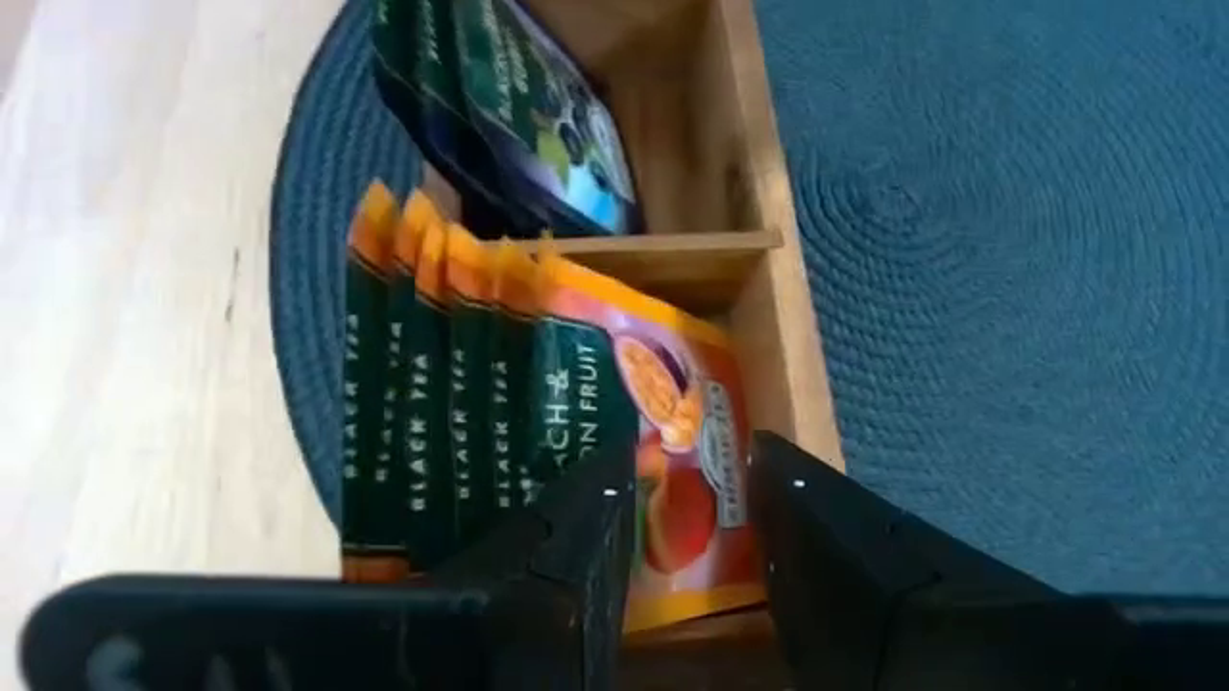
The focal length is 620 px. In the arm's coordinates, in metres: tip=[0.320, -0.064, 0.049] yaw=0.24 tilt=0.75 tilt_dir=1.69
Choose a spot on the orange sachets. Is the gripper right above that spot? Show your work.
Orange sachets: at (529, 411)
Where the gripper would land: (674, 463)
Offset right in the image ≈ -0.025 m
Offset up in the image ≈ 0.006 m
Image right, in the arm's axes = (cos(yaw), sin(yaw)) = (cos(0.24), sin(0.24)) = (0.971, 0.238)
Image up, in the arm's axes = (-sin(yaw), cos(yaw)) = (-0.238, 0.971)
Move = offset right × image right + offset up × image up = -0.025 × (0.971, 0.238) + 0.006 × (-0.238, 0.971) = (-0.026, 0.000) m
Goal = tip + move = (0.320, -0.064) + (-0.026, 0.000) = (0.294, -0.064) m
Distance to move = √((-0.026)² + 0.000²) = 0.026 m
Lined up (within 0.02 m)? 0.026 ≥ 0.02, so no
